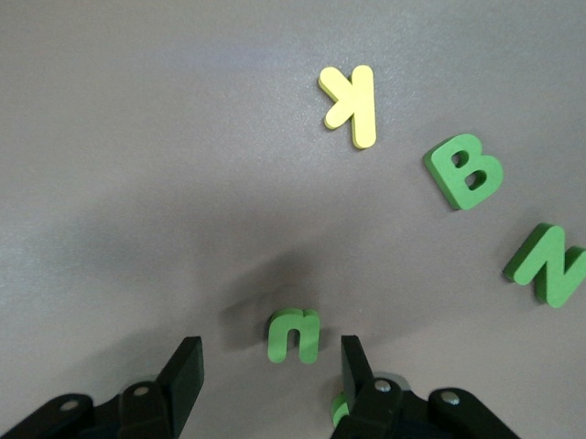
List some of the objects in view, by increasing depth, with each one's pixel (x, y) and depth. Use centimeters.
1. yellow letter K: [353, 97]; 14.7 cm
2. green foam piece: [542, 259]; 16.0 cm
3. green foam piece: [466, 176]; 16.0 cm
4. green foam piece: [307, 323]; 16.1 cm

